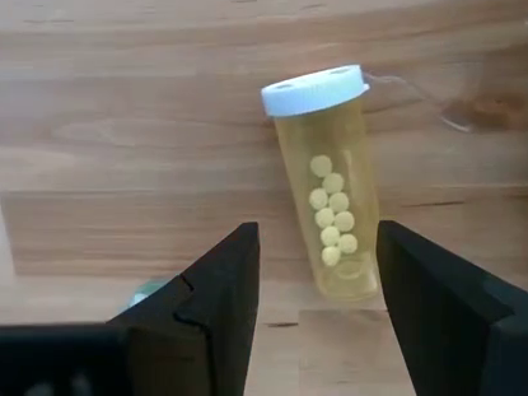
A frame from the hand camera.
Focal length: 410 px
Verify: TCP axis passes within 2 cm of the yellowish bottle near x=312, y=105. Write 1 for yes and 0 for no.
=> 0
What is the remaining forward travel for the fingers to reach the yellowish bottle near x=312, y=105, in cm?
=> Roughly 1.3 cm ahead of the tips.
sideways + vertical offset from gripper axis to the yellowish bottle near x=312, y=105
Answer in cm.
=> You'd move 0.3 cm to the left and 3.2 cm up.
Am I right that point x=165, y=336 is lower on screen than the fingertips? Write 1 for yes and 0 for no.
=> 1.
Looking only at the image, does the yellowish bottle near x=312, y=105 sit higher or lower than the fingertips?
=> In the image, the yellowish bottle near x=312, y=105 appears higher than the fingertips.
